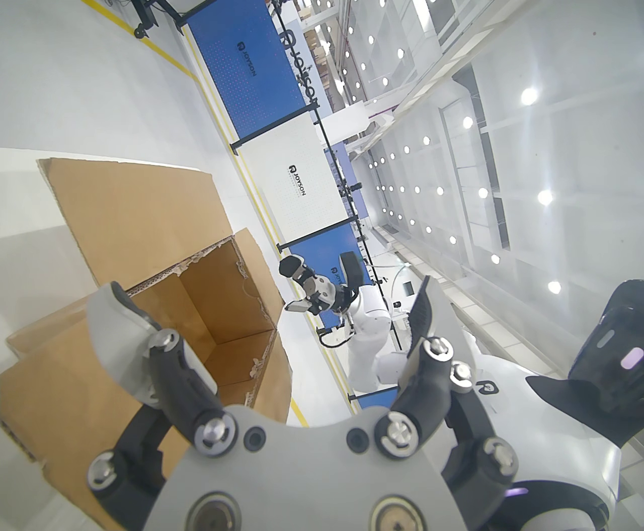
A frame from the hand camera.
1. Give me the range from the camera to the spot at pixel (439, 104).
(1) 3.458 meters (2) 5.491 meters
2
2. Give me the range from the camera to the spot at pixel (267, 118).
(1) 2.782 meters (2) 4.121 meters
1
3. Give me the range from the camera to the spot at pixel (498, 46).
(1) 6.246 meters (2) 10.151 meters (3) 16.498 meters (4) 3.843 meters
4
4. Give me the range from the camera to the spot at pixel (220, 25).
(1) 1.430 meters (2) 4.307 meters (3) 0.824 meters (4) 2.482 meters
4
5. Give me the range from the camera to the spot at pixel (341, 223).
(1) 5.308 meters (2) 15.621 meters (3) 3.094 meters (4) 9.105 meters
3
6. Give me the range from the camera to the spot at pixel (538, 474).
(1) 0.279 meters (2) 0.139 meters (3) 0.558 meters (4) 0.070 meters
1
